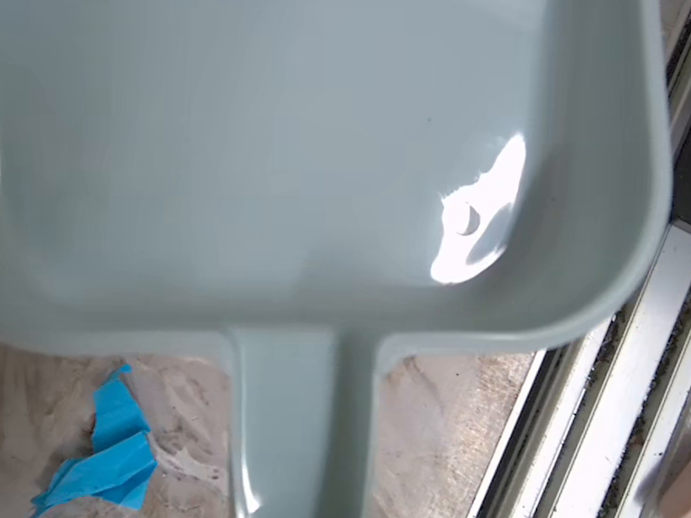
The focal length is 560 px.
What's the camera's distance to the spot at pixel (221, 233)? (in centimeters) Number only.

9.7

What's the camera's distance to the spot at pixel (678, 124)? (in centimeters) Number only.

32.2

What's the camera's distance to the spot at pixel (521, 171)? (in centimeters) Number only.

11.1

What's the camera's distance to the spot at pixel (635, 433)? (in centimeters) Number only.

31.7

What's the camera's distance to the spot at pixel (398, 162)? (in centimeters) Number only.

10.6

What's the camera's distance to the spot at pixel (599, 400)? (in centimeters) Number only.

31.0

